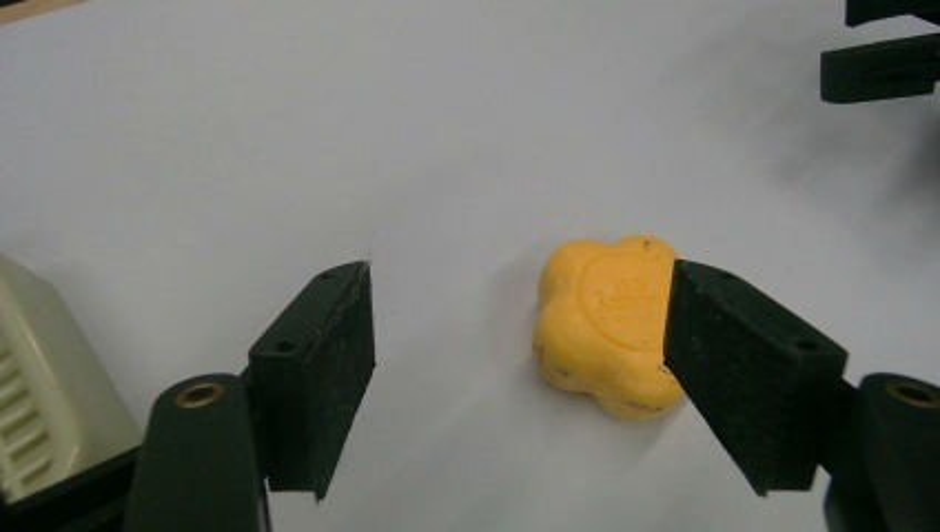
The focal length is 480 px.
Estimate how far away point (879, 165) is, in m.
0.248
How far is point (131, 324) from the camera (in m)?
0.181
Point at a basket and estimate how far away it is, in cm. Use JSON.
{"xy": [45, 375], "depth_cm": 13.7}
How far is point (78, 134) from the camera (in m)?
0.239
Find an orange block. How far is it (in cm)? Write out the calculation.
Pixel: (606, 326)
Edge pixels: (600, 244), (611, 413)
Size in the image = sqrt((611 - 600)^2 + (413 - 244)^2) = 169 px
Actual size ≈ 5.7 cm
Depth = focal length * actual size / size in the image = 480 * 5.7 / 169 = 16.2 cm
